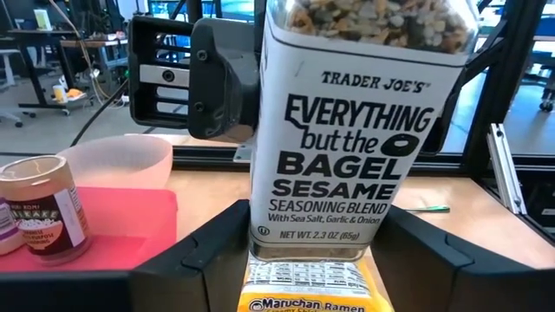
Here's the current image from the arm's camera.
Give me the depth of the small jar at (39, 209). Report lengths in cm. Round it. about 28 cm
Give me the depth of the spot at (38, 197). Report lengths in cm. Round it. about 28 cm
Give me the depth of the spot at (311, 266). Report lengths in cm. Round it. about 27 cm
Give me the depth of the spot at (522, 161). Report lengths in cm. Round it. about 54 cm
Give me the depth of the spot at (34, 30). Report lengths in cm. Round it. about 316 cm
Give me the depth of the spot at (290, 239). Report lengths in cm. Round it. about 9 cm
